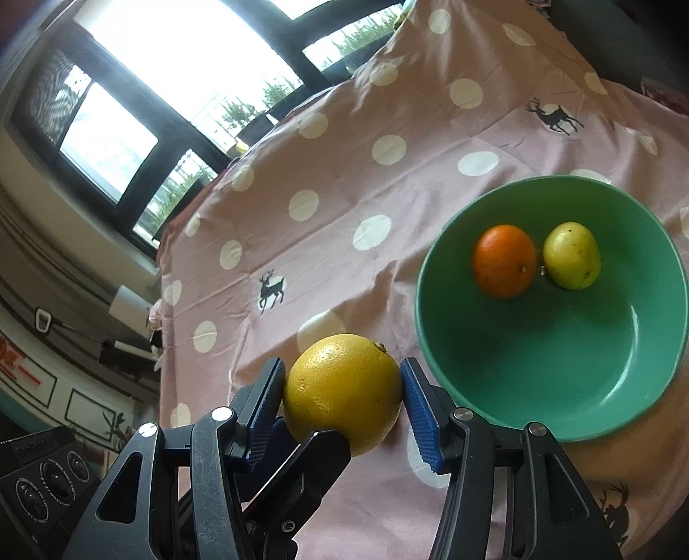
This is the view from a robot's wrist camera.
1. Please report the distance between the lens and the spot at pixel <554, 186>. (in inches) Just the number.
5.9
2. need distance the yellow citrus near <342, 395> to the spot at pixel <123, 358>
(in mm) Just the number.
1538
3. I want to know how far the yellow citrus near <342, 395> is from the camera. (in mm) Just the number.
93
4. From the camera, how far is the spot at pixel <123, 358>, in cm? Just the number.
103.7
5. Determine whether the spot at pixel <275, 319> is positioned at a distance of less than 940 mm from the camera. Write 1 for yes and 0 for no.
1
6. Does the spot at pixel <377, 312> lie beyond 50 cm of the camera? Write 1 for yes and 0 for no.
0
